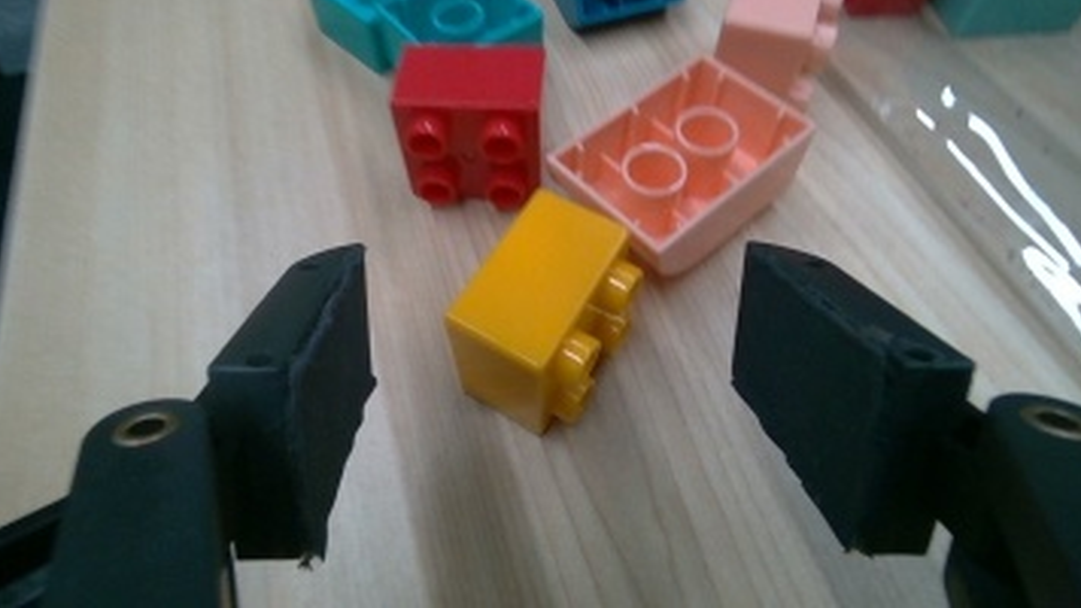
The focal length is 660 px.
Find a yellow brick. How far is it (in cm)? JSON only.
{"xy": [538, 314], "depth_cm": 10.9}
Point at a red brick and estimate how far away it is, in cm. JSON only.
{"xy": [469, 120], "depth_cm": 13.8}
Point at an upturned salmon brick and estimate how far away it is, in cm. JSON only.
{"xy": [681, 165], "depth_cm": 13.3}
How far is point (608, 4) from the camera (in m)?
0.188
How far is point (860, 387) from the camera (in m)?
0.070
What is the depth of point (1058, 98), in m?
0.167
